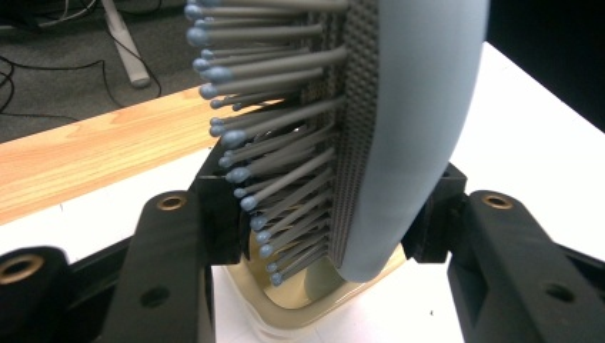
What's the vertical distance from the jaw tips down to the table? approximately 14.6 cm
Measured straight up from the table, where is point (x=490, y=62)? approximately 0.0 cm
